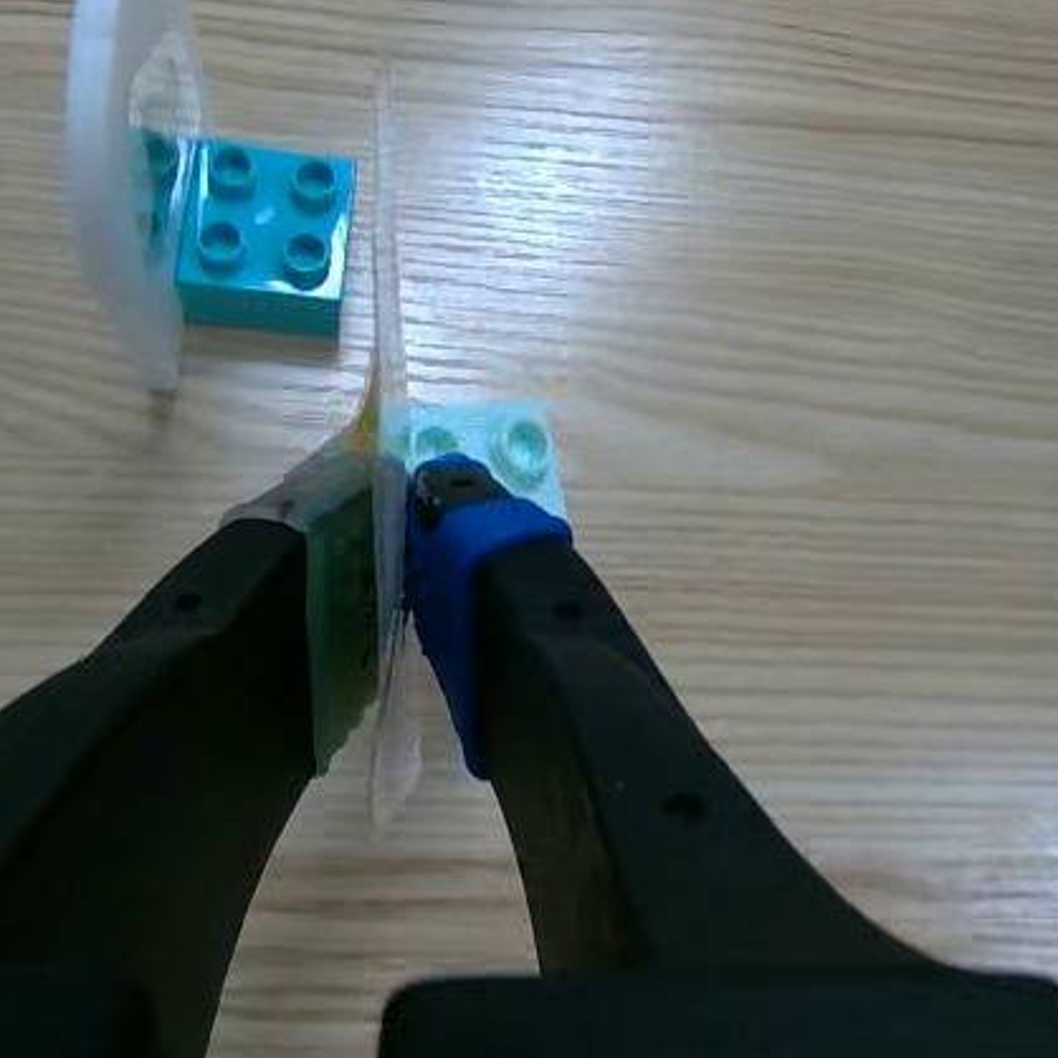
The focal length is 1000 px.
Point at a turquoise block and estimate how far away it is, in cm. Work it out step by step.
Location: (264, 244)
Edges: (254, 326), (271, 150)
Size in pixels = sqrt((271 - 254)^2 + (326 - 150)^2) = 177 px
True size: about 3.6 cm
Distance from the camera = focal length * true size / size in pixels = 1000 * 3.6 / 177 = 20.3 cm
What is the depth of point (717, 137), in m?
0.236
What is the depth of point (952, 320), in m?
0.233
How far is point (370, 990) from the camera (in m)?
0.186
